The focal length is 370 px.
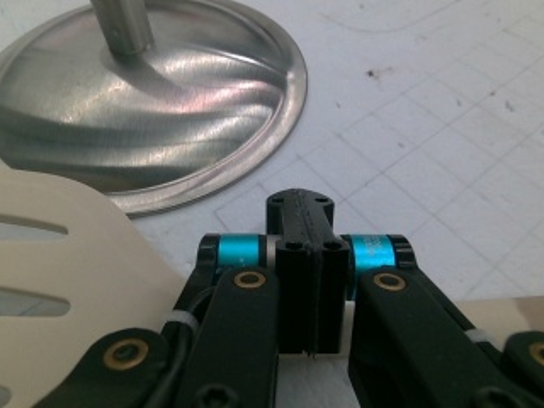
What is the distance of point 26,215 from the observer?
0.286ft

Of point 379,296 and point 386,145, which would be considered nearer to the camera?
point 379,296

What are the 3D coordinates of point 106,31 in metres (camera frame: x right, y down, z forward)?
(-0.064, -0.066, 0.139)

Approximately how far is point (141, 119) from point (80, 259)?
7.5 cm

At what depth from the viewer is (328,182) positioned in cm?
13.5

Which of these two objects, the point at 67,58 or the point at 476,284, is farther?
the point at 67,58

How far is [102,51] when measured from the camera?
0.497 feet

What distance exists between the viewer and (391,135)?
0.488 ft

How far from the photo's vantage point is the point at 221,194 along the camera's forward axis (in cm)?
13.2

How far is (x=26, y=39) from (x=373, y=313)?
19.8 centimetres

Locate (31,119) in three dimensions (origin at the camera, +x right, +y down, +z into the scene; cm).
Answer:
(-9.4, -3.3, 14.1)

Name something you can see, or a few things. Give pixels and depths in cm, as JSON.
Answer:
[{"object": "stand", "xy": [141, 102], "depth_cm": 14.5}]

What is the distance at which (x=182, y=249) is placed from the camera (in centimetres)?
12.0

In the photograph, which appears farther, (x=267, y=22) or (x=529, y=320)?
(x=267, y=22)

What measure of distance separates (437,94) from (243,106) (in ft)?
0.279

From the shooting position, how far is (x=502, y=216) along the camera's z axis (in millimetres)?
128

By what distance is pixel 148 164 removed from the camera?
133 mm

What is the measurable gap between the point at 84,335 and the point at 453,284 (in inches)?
4.01
